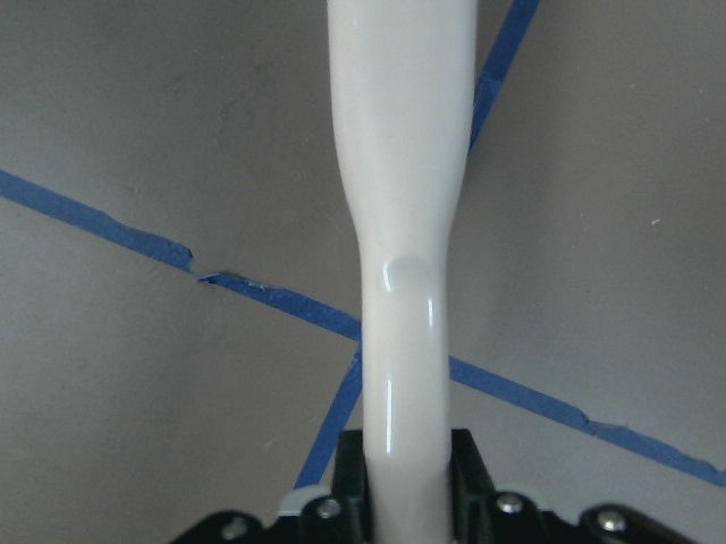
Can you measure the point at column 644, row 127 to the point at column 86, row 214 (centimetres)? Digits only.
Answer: 23.4
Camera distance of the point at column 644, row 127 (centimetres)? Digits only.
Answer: 22.0
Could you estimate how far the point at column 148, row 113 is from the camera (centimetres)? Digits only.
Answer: 20.8
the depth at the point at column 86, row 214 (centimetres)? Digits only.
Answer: 21.4
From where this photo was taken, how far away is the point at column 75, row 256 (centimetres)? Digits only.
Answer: 21.7
